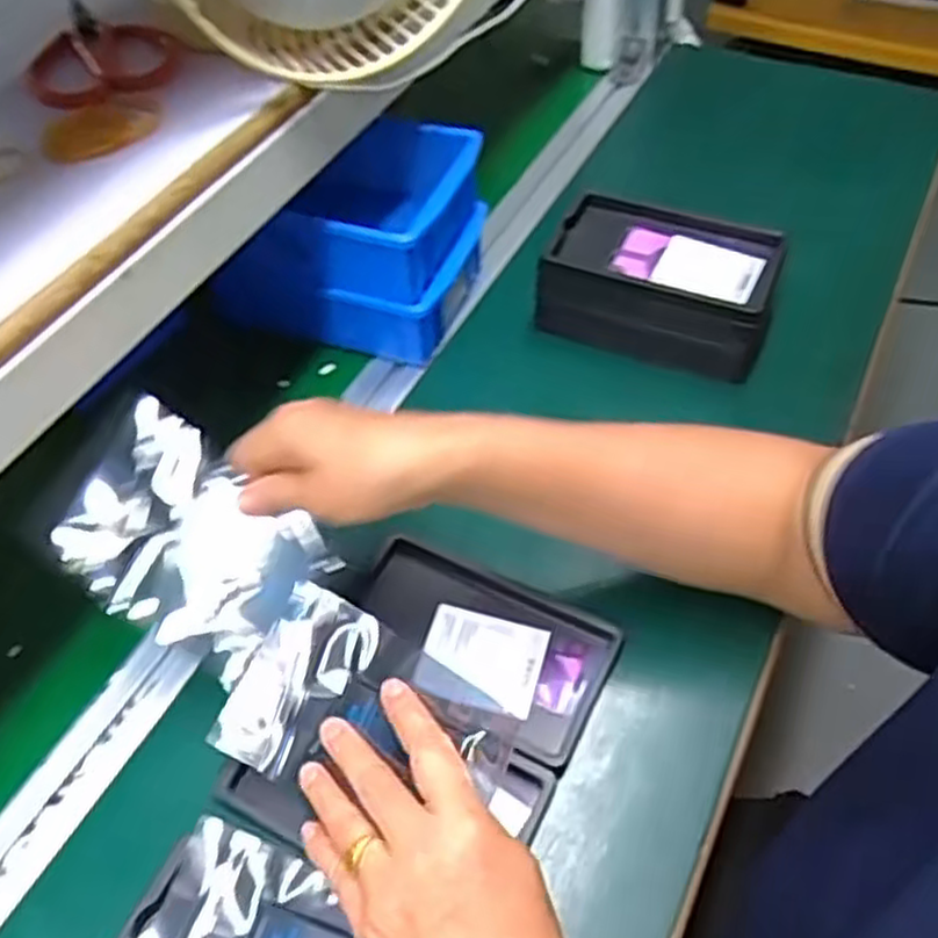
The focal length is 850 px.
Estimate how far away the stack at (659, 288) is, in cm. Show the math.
Endpoints: (539, 259), (771, 312)
Physical span ≈ 17.9 cm
Span in the image = sqrt((771 - 539)^2 + (312 - 259)^2) = 238 px
Depth = focal length * physical span / span in the image = 850 * 17.9 / 238 = 63.9 cm
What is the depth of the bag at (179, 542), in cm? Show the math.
Endpoints: (100, 461), (290, 613)
Physical span ≈ 12.9 cm
Span in the image = sqrt((290 - 100)^2 + (613 - 461)^2) = 243 px
Depth = focal length * physical span / span in the image = 850 * 12.9 / 243 = 45.1 cm
